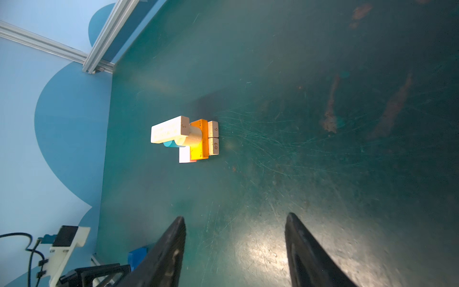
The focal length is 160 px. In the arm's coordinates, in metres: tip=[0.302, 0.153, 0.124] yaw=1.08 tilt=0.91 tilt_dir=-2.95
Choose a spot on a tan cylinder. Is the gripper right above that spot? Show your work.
Tan cylinder: at (192, 136)
Going straight down, the gripper lands at: (293, 195)
Error right in the picture ≈ -0.121 m
Error up in the picture ≈ 0.069 m
Picture right, in the arm's axes = (cos(yaw), sin(yaw)) = (cos(1.08), sin(1.08)) = (0.471, 0.882)
Picture up, in the arm's axes = (-sin(yaw), cos(yaw)) = (-0.882, 0.471)
Move = error right · picture right + error up · picture up = -0.121 · (0.471, 0.882) + 0.069 · (-0.882, 0.471) = (-0.118, -0.074) m
Goal = tip + move = (0.302, 0.153) + (-0.118, -0.074) = (0.184, 0.079) m
Distance to move = √((-0.118)² + (-0.074)²) = 0.139 m
Lined up (within 0.02 m)? 0.139 ≥ 0.02, so no
